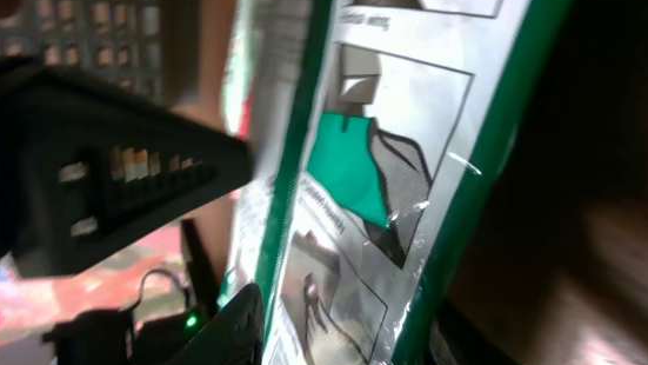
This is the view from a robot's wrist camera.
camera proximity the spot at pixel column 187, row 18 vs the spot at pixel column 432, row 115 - the spot at pixel column 432, row 115
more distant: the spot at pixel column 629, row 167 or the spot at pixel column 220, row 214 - the spot at pixel column 220, row 214
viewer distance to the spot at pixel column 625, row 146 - 7.6 cm
